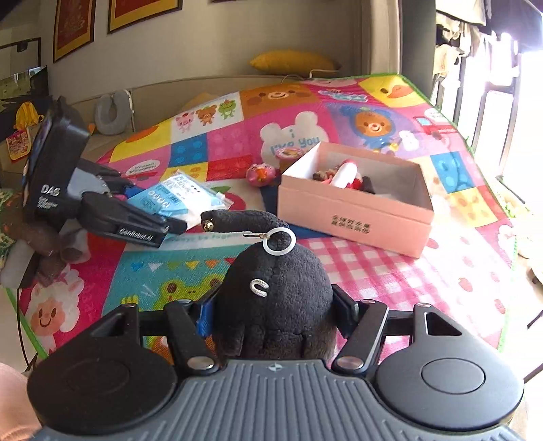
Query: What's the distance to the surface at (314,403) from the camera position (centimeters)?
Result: 4.4 centimeters
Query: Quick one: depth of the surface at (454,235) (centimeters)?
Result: 34.2 centimeters
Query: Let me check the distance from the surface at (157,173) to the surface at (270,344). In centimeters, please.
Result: 49.8 centimeters
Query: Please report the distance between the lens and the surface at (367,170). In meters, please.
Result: 0.444 meters
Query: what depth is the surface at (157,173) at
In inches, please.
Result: 19.5 inches
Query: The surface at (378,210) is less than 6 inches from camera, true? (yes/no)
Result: no
